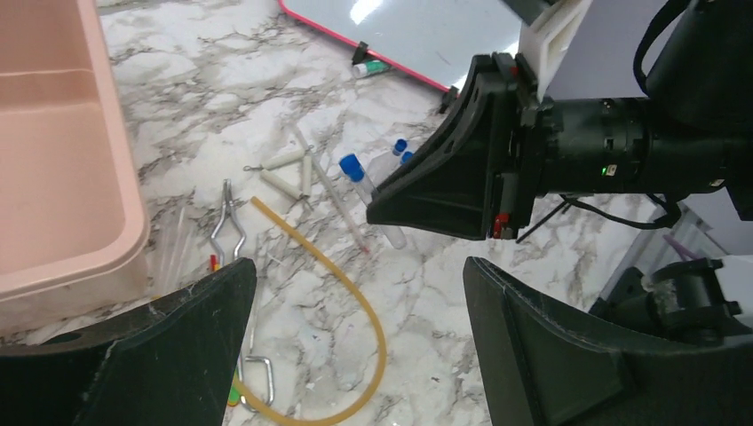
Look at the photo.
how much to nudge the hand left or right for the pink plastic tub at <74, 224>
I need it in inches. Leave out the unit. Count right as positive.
-11.4

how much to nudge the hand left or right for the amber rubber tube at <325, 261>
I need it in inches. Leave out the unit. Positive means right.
-2.1

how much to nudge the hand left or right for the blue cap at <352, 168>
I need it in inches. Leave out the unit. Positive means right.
-0.4

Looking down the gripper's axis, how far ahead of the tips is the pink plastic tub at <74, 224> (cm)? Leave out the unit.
15.3

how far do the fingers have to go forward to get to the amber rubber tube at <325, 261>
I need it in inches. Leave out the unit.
6.2

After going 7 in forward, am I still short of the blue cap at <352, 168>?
no

